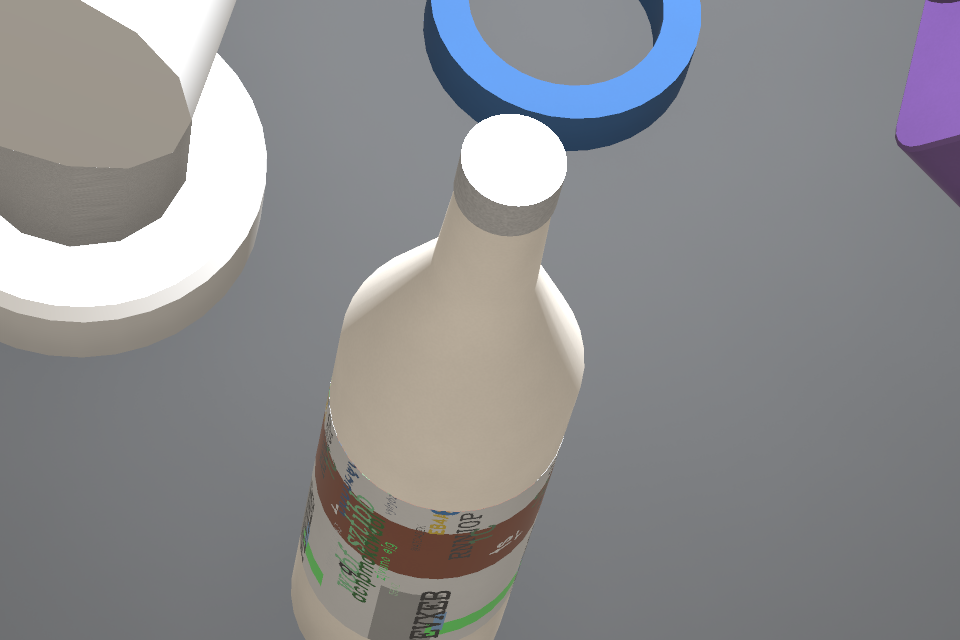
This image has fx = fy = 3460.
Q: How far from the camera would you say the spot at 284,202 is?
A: 129.8 centimeters
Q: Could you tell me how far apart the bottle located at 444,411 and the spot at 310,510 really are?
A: 13.2 centimeters
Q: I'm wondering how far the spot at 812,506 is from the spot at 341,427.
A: 25.2 centimeters
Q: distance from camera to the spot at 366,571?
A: 113.3 centimeters
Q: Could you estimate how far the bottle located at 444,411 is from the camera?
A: 103.7 centimeters
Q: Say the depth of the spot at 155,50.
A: 108.0 centimeters
